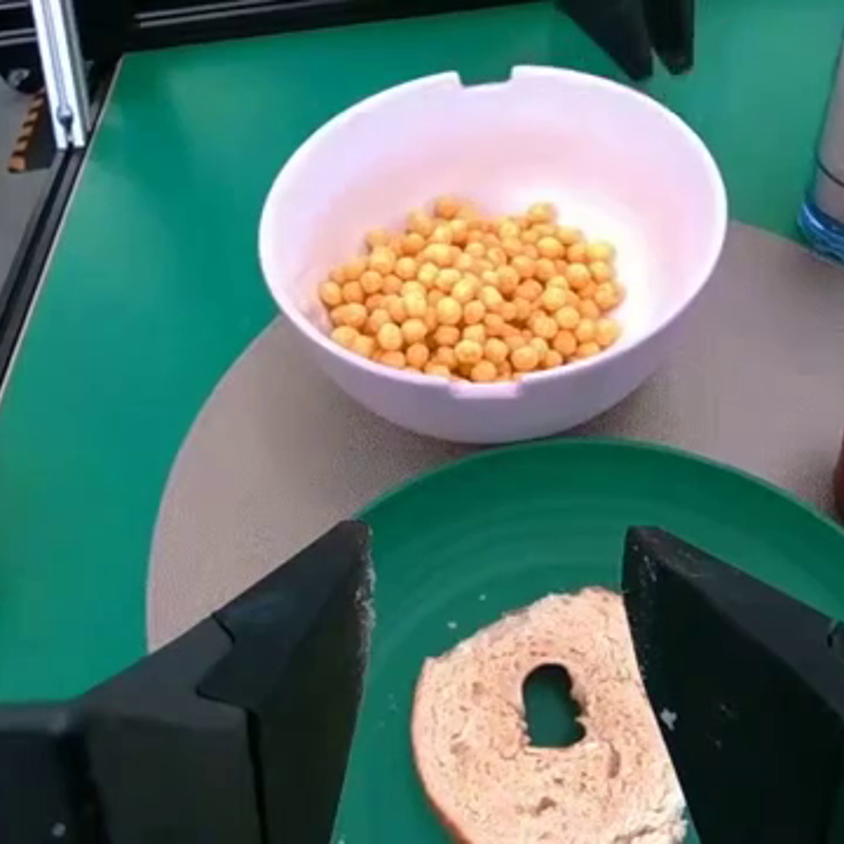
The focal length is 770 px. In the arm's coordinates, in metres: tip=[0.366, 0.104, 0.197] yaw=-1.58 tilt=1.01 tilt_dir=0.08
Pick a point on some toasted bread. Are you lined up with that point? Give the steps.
Toasted bread: pixel (552, 718)
Going straight down, the gripper lands at: (543, 799)
Error right in the picture: about 0.005 m
Error up in the picture: about 0.027 m
Picture right, in the arm's axes = (cos(yaw), sin(yaw)) = (cos(-1.58), sin(-1.58)) = (-0.009, -1.000)
Picture up, in the arm's axes = (-sin(yaw), cos(yaw)) = (1.000, -0.009)
Move = error right * picture right + error up * picture up = 0.005 * (-0.009, -1.000) + 0.027 * (1.000, -0.009) = (0.027, -0.005) m
Goal = tip + move = (0.366, 0.104) + (0.027, -0.005) = (0.393, 0.099) m
Length of the move = sqrt(0.027^2 + (-0.005)^2) = 0.027 m
Lined up (within 0.02 m)? 0.027 >= 0.02, so no
